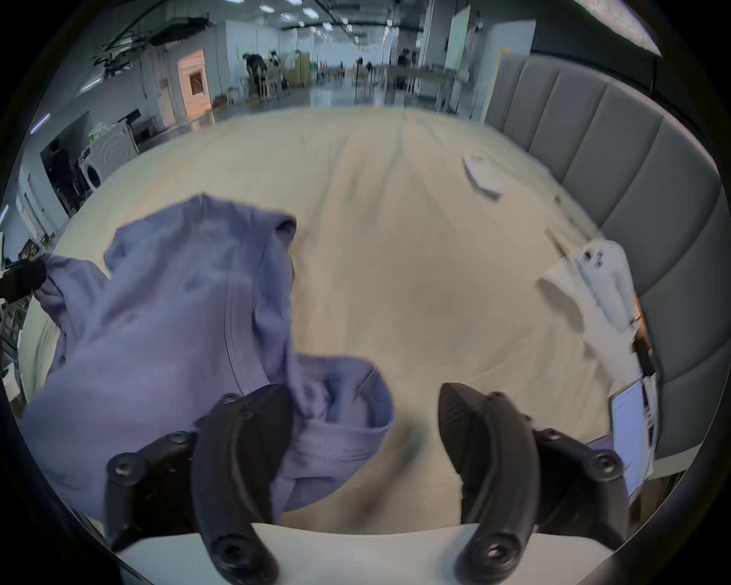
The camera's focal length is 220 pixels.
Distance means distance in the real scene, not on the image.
direct distance the spot at pixel column 403, row 203–the spot at pixel column 410, row 347: 155 millimetres
estimated 3D distance, the spot at pixel column 416, row 357 to the spot at pixel column 316, row 183: 218 millimetres
Euclidean distance the spot at pixel column 311, row 327 to the spot at pixel column 402, row 131: 457 millimetres
nearest pick (the spot at pixel column 410, row 347, the spot at pixel column 316, row 183): The spot at pixel column 410, row 347
nearer of the spot at pixel column 351, row 272 and the spot at pixel column 416, row 357: The spot at pixel column 416, row 357
the spot at pixel column 403, row 203 depth value: 218 millimetres
closer to camera (the spot at pixel column 311, row 327 vs the spot at pixel column 402, row 131): The spot at pixel column 311, row 327
